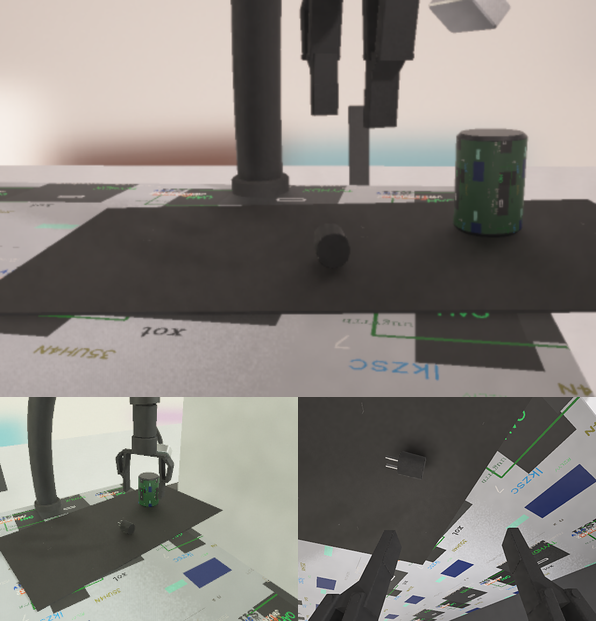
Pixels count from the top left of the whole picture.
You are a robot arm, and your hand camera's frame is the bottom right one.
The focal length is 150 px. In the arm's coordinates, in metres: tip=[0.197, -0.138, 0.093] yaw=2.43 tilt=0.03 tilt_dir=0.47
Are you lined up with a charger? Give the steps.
Charger: at (409, 465)
Going straight down, the gripper lands at: (451, 464)
Error right in the picture ≈ -0.058 m
Error up in the picture ≈ 0.016 m
Picture right, in the arm's axes = (cos(yaw), sin(yaw)) = (cos(2.43), sin(2.43)) = (-0.757, 0.653)
Picture up, in the arm's axes = (-sin(yaw), cos(yaw)) = (-0.653, -0.757)
Move = error right · picture right + error up · picture up = -0.058 · (-0.757, 0.653) + 0.016 · (-0.653, -0.757) = (0.033, -0.050) m
Target = tip + move = (0.197, -0.138) + (0.033, -0.050) = (0.230, -0.188) m
Length of the move = √(0.033² + (-0.050)²) = 0.060 m
Lined up (within 0.02 m)? 0.060 ≥ 0.02, so no
